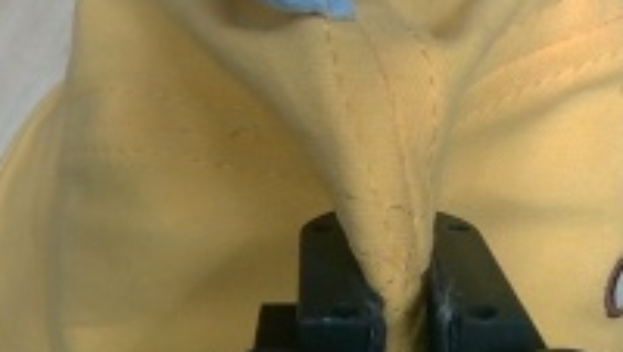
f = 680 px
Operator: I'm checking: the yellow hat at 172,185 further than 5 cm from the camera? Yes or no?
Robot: Yes.
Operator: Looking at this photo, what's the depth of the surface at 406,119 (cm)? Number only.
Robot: 9.4
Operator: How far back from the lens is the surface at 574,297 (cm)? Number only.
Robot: 14.0
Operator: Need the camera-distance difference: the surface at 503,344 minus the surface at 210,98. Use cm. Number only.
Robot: -5.7
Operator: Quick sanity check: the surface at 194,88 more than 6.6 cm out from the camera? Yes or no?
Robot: Yes.
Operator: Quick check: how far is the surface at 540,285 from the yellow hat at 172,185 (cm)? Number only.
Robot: 7.8
